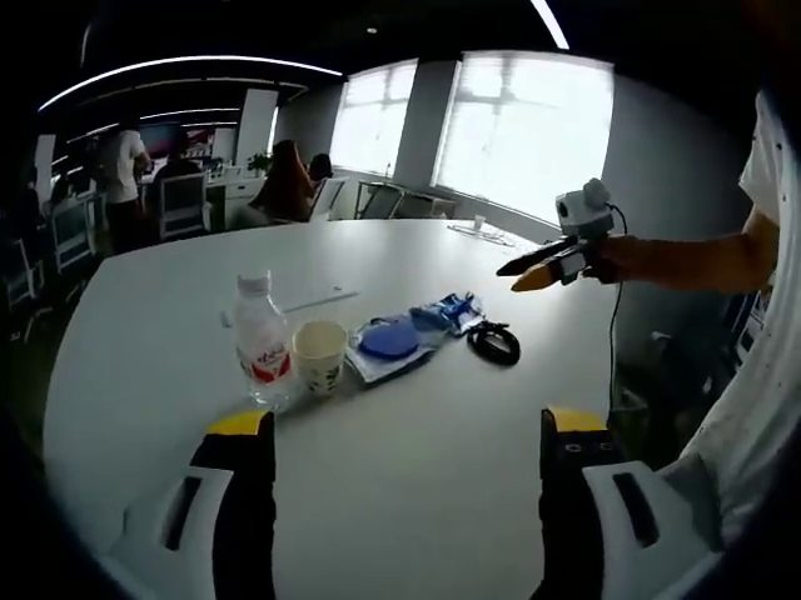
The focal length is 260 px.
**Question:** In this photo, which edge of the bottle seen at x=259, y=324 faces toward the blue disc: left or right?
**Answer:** right

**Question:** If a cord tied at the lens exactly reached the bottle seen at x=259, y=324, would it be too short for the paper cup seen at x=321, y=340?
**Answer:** yes

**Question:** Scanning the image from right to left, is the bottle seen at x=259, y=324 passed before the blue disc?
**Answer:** no

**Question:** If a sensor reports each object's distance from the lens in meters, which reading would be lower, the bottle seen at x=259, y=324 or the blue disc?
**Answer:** the bottle

